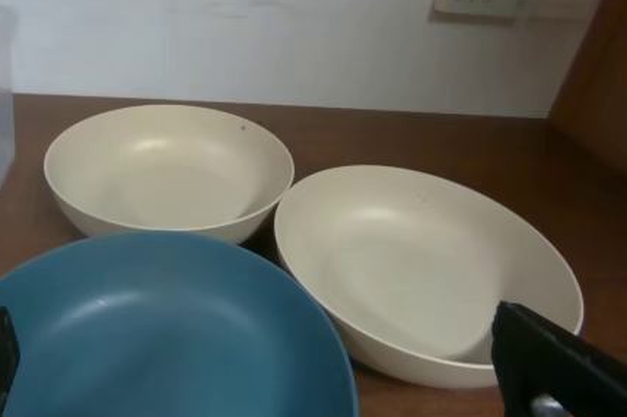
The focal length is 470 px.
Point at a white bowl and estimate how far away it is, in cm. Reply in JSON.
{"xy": [178, 168], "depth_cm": 46.4}
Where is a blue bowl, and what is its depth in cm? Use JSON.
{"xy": [171, 333], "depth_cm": 28.6}
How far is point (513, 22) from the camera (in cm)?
62.1
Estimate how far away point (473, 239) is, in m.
0.386
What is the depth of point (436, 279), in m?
0.365
